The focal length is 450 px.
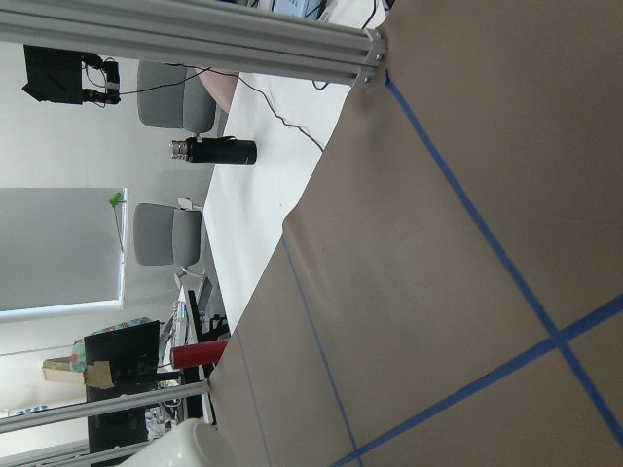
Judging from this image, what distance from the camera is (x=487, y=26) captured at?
0.416 meters

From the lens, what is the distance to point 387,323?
1.891ft

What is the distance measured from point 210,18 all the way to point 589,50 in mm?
335

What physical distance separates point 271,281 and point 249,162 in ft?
1.521

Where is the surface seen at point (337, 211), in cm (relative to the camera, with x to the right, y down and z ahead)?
(3.7, -3.1, 67.4)

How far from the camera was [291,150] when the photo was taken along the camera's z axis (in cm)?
105.8

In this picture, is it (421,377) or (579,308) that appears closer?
(579,308)

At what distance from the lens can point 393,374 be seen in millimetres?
572

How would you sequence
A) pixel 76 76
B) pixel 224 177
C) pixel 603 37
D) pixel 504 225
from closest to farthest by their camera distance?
pixel 603 37 < pixel 504 225 < pixel 76 76 < pixel 224 177

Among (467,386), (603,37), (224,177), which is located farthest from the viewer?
(224,177)

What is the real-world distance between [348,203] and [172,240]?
104.62 inches

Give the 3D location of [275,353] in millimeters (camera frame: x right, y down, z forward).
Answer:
(-75, 250, 924)

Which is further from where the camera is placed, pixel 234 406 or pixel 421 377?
pixel 234 406

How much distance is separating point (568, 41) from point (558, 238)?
0.155 meters

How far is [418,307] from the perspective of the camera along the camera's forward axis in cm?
52.3

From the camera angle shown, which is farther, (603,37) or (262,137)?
(262,137)

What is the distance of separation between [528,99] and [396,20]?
0.214 m

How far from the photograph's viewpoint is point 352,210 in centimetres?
63.8

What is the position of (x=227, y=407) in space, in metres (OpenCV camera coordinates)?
(-0.242, 0.497, 1.277)

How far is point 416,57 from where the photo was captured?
0.503m

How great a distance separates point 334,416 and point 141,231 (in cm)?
254.7

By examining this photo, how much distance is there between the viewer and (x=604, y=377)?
337mm

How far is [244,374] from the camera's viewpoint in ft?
3.660
